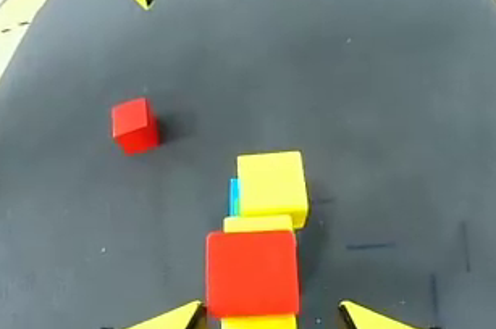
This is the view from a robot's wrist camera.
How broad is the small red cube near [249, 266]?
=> 2.9 centimeters
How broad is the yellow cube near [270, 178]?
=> 2.9 centimeters
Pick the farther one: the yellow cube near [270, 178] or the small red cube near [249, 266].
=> the yellow cube
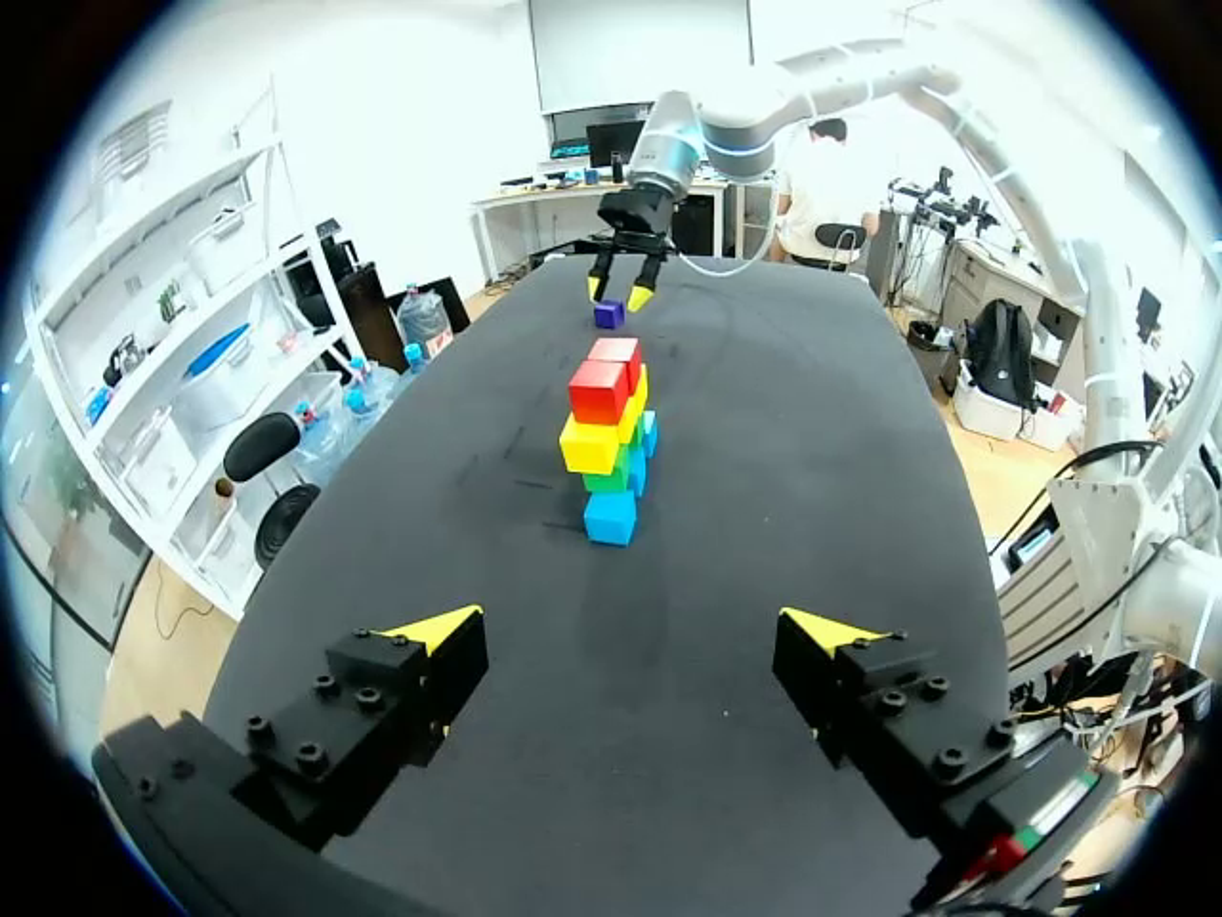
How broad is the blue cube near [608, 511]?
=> 3.5 centimeters
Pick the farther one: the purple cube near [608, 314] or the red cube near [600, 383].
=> the purple cube
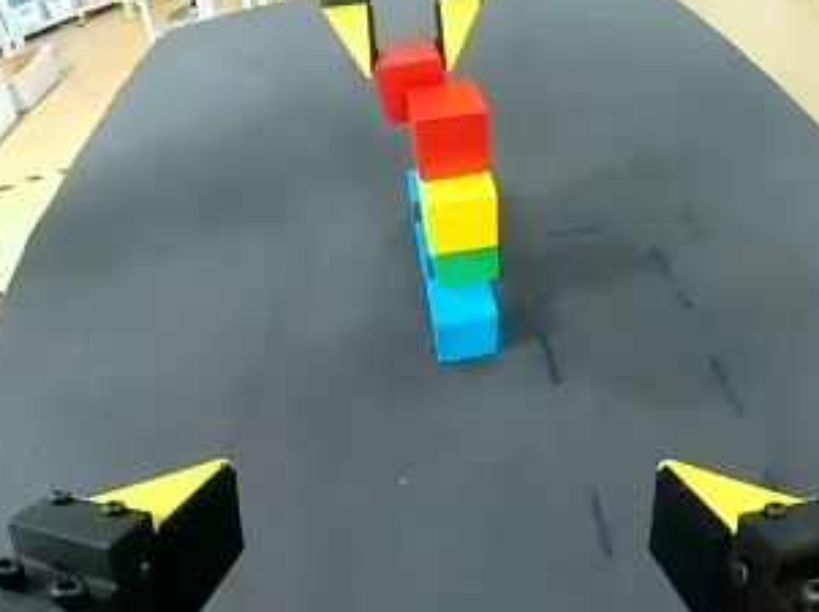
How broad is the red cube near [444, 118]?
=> 3.0 centimeters
